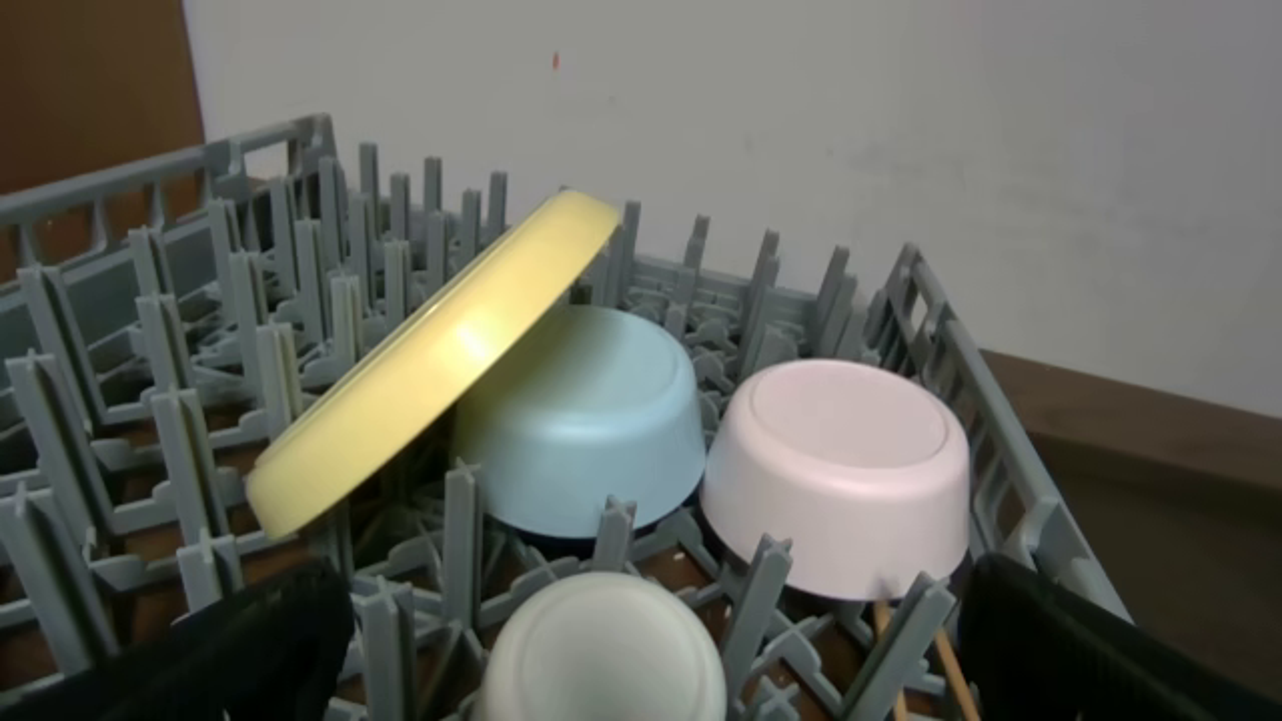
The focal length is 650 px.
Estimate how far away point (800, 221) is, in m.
0.576
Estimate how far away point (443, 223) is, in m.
0.490
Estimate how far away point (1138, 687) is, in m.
0.063
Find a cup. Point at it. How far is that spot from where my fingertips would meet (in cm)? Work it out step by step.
Where the fingertips would meet: pixel (639, 591), depth ≈ 9.5 cm
Cup: pixel (601, 651), depth ≈ 15.6 cm
Forward = object depth − fingertip depth = 15.6 − 9.5 = 6.1 cm
Right of the fingertips ≈ -1.0 cm
Down from the fingertips ≈ 3.6 cm
Straight-line distance = √(forward² + right² + down²) = √(6.1² + (-1.0)² + 3.6²) = 7.2 cm
